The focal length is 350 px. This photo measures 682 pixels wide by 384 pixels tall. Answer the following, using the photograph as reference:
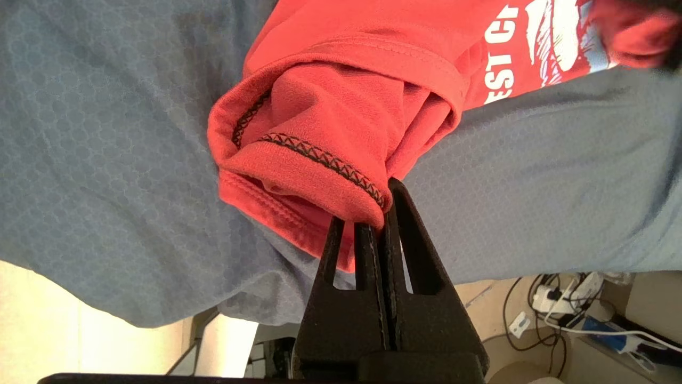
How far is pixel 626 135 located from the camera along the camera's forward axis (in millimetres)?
322

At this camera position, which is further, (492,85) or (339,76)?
(492,85)

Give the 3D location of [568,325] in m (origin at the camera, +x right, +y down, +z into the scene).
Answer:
(0.808, 0.460, 1.222)

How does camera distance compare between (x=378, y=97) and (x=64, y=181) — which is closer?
(x=378, y=97)

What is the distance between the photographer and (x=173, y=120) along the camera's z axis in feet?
0.528

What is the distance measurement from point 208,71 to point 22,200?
0.124m

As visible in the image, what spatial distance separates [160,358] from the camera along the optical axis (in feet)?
2.553

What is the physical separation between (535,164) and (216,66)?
26.0cm

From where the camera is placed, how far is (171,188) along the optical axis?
7.55 inches

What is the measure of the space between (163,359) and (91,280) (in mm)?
696

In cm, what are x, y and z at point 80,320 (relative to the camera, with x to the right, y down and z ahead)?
(-52.6, 25.1, 69.4)

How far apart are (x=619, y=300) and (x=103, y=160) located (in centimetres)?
156.0

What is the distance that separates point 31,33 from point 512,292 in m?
1.232

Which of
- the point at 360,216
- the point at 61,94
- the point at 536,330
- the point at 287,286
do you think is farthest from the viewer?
the point at 536,330

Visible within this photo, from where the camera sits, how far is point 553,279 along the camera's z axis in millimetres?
1129

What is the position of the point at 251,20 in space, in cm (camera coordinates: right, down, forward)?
(-4.5, -9.0, 17.6)

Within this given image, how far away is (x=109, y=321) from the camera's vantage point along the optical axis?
720 millimetres

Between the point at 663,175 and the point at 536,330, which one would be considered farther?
the point at 536,330

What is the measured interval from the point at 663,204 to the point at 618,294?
3.617 ft

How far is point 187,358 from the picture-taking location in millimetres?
589

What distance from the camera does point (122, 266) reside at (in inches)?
8.34

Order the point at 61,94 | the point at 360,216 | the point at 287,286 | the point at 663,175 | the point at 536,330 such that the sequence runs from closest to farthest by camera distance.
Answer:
the point at 360,216
the point at 61,94
the point at 287,286
the point at 663,175
the point at 536,330

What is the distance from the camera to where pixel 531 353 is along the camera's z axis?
1193 millimetres
